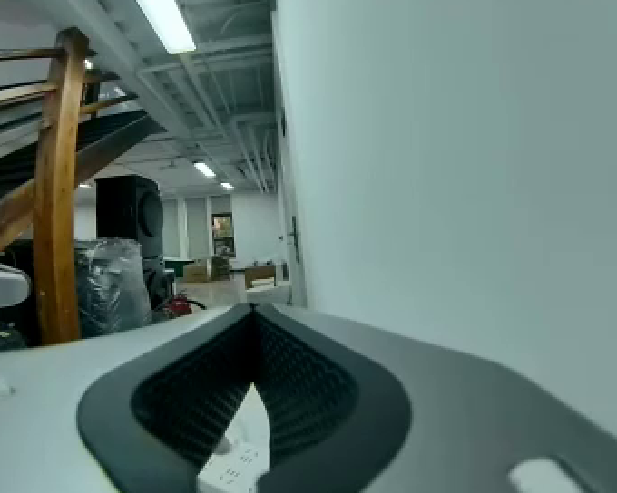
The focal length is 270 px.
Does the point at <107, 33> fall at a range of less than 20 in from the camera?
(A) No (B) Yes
(A)
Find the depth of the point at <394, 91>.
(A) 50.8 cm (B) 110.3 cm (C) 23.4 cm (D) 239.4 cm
(C)
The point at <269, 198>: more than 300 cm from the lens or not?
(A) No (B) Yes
(B)
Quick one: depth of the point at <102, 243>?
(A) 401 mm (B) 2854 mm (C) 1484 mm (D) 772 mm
(C)
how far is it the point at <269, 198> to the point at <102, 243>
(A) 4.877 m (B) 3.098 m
(B)
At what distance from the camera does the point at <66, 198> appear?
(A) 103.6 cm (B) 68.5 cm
(A)
